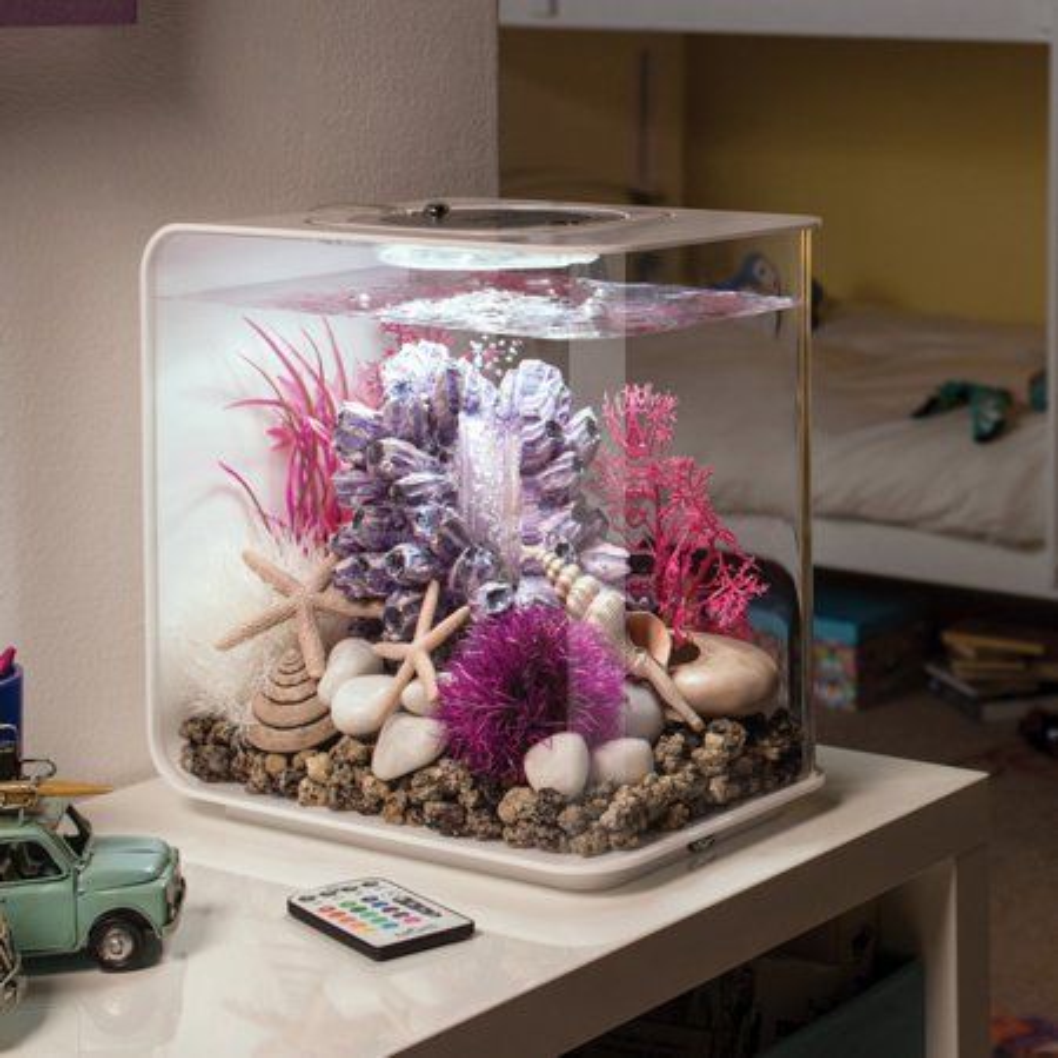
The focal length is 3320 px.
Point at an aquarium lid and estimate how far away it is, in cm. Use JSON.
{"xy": [534, 222], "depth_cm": 161.7}
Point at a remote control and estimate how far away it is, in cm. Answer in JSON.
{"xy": [379, 918], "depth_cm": 150.1}
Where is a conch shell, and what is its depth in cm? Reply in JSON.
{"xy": [619, 628], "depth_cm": 155.2}
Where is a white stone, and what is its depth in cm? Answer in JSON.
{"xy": [407, 746], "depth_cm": 159.3}
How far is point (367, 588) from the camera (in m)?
1.643
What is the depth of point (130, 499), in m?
1.734
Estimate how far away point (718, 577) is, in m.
1.627
